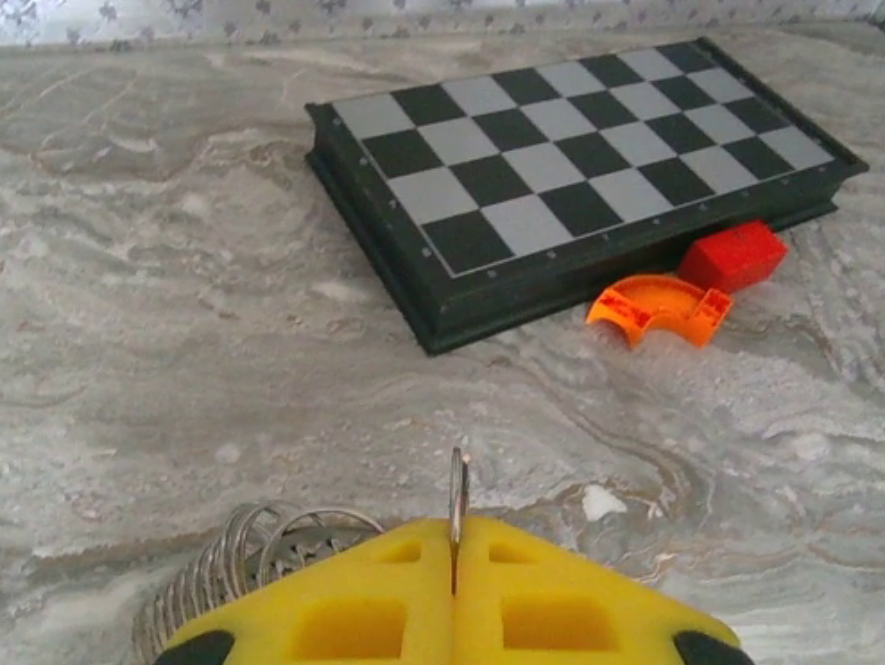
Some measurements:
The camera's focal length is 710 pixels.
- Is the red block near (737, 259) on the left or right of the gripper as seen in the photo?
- right
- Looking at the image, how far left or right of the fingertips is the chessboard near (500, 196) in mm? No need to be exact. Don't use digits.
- thirty millimetres to the right
